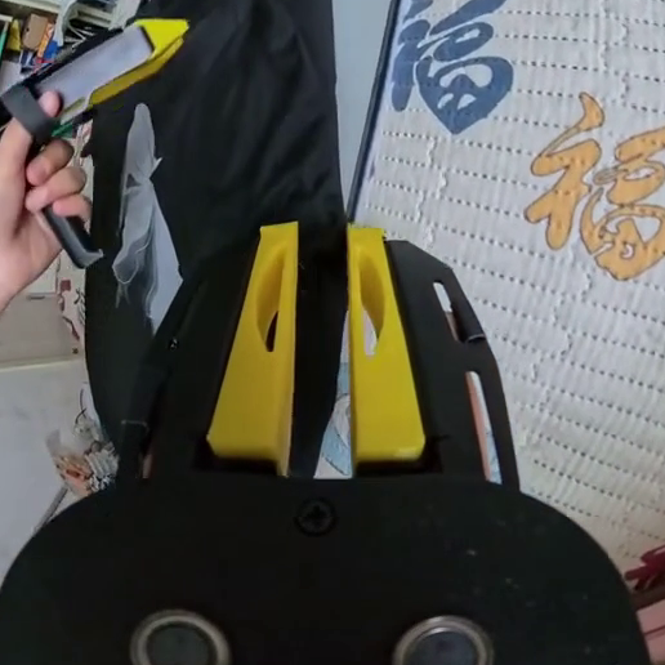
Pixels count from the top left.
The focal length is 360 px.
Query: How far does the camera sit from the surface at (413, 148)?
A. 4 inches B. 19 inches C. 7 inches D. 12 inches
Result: C
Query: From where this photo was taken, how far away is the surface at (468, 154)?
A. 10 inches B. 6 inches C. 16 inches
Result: B
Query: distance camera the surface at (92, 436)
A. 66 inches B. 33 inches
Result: A
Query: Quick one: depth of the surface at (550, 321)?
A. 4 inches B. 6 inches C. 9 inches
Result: B
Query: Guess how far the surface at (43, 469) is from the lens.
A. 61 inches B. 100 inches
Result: A
